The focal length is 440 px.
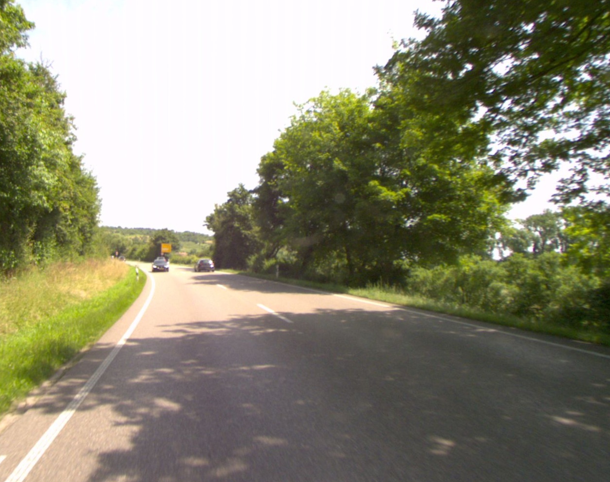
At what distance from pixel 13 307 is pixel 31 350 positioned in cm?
438

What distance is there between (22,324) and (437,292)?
4853 centimetres

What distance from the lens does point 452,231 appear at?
20.2 meters

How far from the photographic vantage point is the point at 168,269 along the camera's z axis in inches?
1871

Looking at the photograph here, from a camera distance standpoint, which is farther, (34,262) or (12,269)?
(34,262)

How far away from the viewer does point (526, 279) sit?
44.4 m

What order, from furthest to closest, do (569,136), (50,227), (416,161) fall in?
(416,161)
(50,227)
(569,136)

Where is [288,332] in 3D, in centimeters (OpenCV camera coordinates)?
(-47, 199, 971)

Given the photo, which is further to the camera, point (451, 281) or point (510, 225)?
point (451, 281)

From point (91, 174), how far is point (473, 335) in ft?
86.5

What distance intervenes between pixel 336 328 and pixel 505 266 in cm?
3792

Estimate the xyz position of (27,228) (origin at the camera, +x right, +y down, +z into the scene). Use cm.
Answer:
(-1158, -58, 1636)

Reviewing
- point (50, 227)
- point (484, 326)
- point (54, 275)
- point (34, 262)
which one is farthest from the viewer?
point (50, 227)

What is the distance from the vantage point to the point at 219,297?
708 inches

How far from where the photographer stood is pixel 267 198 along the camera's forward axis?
33.1m

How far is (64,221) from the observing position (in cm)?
2262

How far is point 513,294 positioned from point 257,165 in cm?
2401

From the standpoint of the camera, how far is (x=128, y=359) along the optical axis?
22.7ft

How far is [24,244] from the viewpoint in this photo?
16288 millimetres

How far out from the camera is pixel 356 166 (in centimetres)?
2361

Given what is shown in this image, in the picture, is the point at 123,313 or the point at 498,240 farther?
the point at 498,240

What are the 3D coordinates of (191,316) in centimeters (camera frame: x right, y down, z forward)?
(-331, 215, 1218)

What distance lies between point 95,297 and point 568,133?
1586 centimetres
